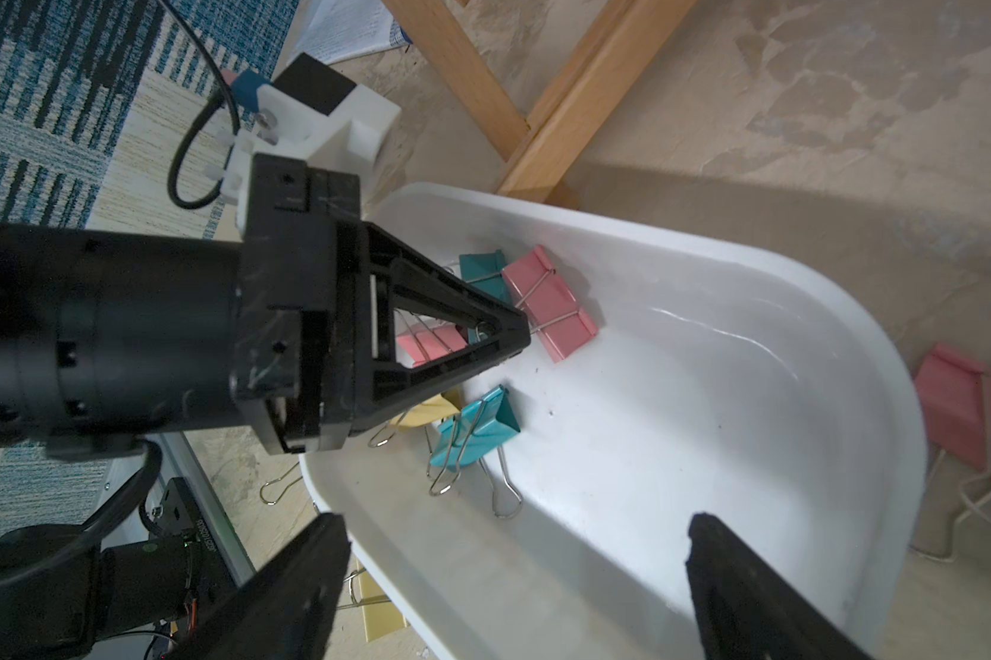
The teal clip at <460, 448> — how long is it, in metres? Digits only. 0.05
